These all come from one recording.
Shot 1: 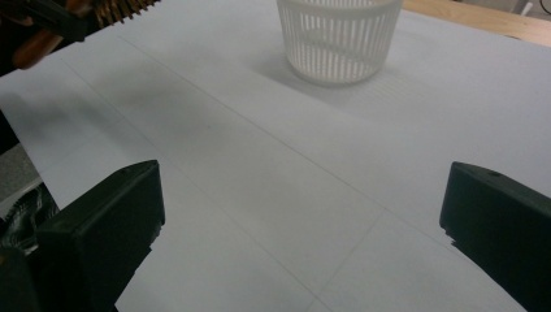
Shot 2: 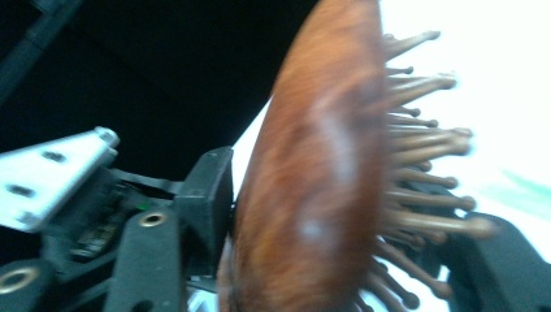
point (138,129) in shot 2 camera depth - 108.7 centimeters.
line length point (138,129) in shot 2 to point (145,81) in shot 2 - 18.8 centimeters.
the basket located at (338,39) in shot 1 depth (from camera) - 28.5 centimeters.
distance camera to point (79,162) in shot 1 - 31.5 centimeters.
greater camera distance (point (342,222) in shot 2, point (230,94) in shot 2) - Point (230,94) in shot 2.
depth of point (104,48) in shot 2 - 92.5 centimeters.
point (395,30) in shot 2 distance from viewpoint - 38.2 centimeters.
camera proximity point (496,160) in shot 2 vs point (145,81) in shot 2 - Point (496,160) in shot 2.
